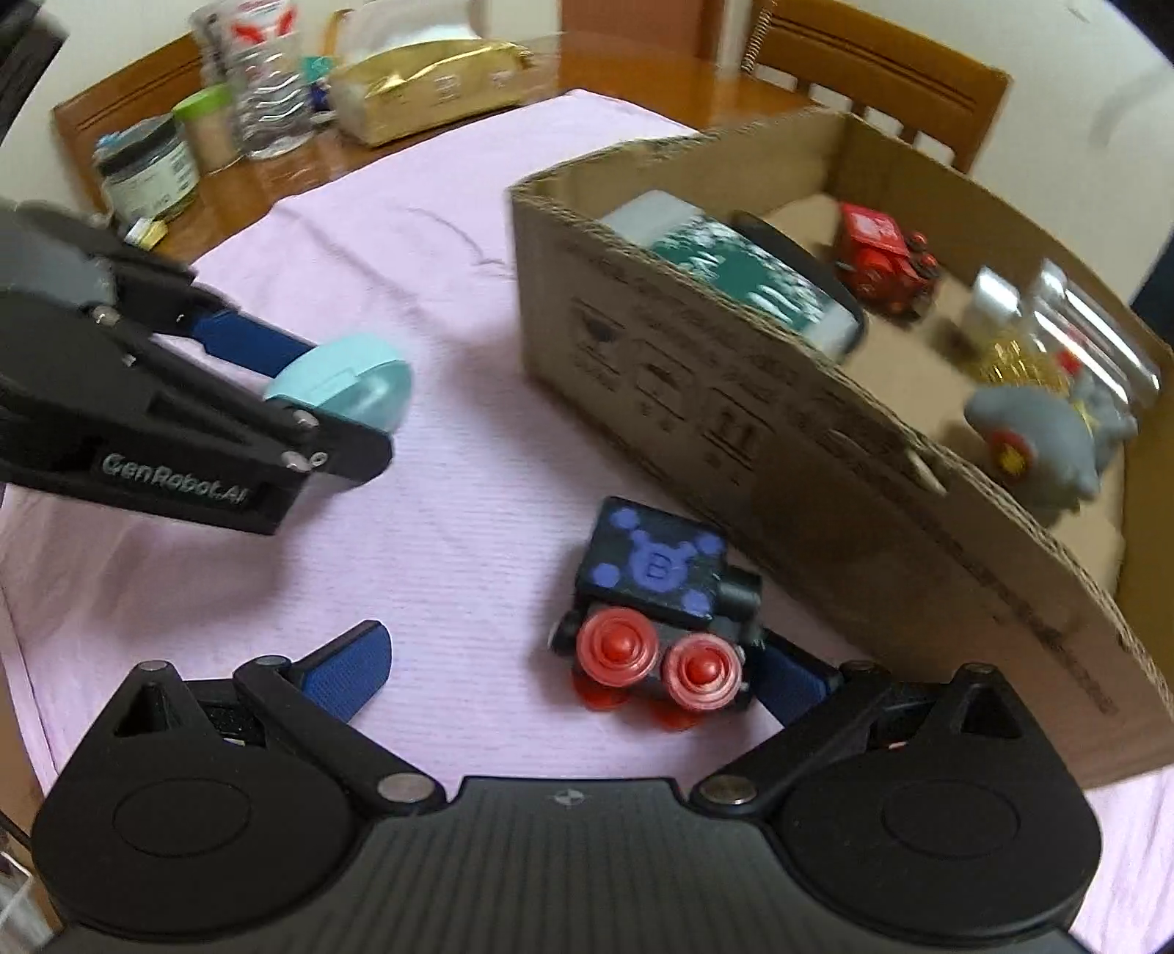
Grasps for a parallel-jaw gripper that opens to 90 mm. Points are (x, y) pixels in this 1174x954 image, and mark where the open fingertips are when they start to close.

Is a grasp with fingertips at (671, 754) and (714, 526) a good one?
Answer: No

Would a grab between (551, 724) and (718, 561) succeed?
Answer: No

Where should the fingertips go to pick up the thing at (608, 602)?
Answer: [[541, 575], [744, 702]]

